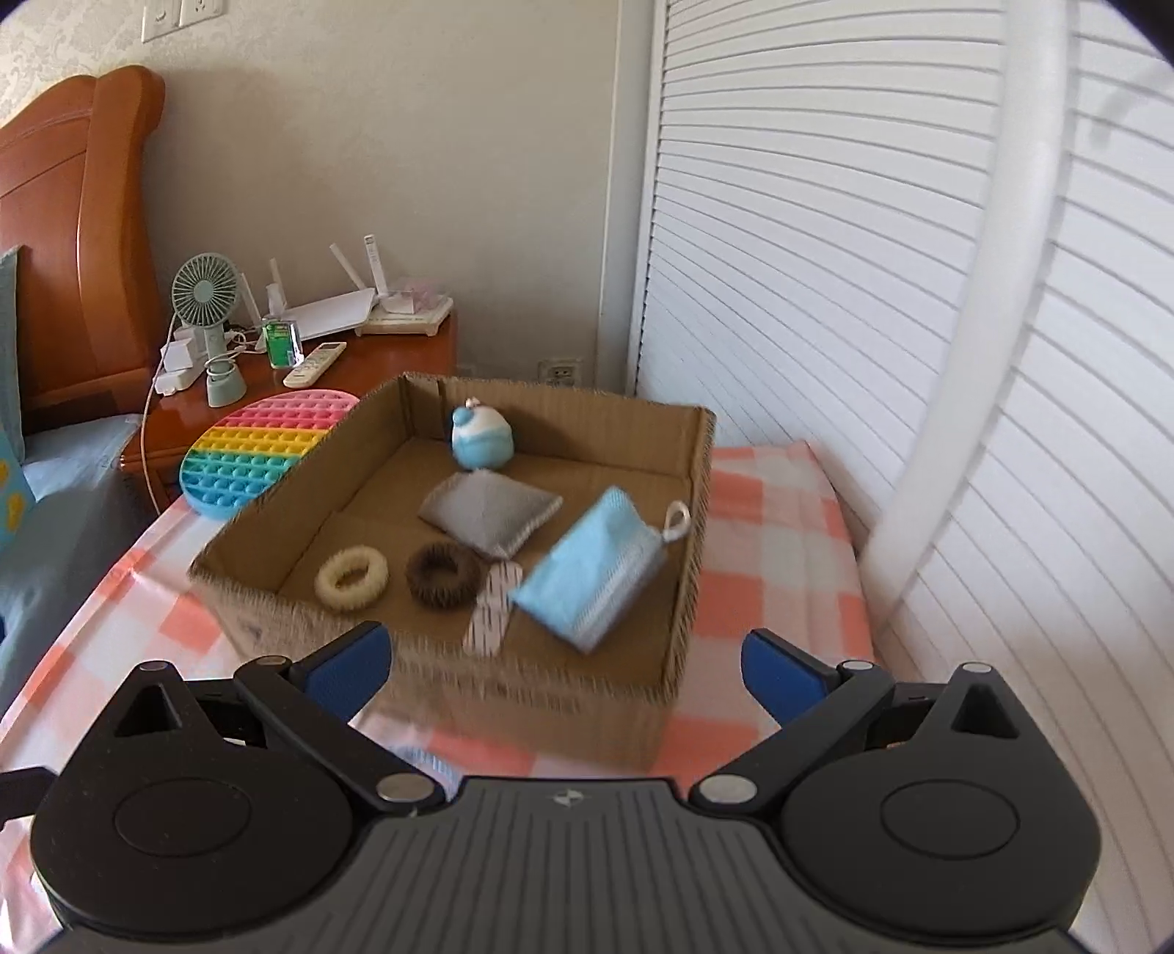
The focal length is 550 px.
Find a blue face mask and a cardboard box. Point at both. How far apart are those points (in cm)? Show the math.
Blue face mask: at (591, 580), depth ~ 28.3 cm
Cardboard box: at (514, 683), depth ~ 20.6 cm
Offset in the image plane ~ 4.5 cm
Depth offset = 28.3 - 20.6 = 7.7 cm
Total distance = sqrt(offset in the image plane**2 + depth offset**2) = sqrt(4.5**2 + 7.7**2) = 8.9 cm
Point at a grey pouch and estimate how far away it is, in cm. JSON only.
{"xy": [489, 511], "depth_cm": 34.4}
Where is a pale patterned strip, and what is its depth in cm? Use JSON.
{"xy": [490, 610], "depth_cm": 30.3}
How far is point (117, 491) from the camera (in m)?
0.563
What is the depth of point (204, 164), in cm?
66.0
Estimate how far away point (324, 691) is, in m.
0.096
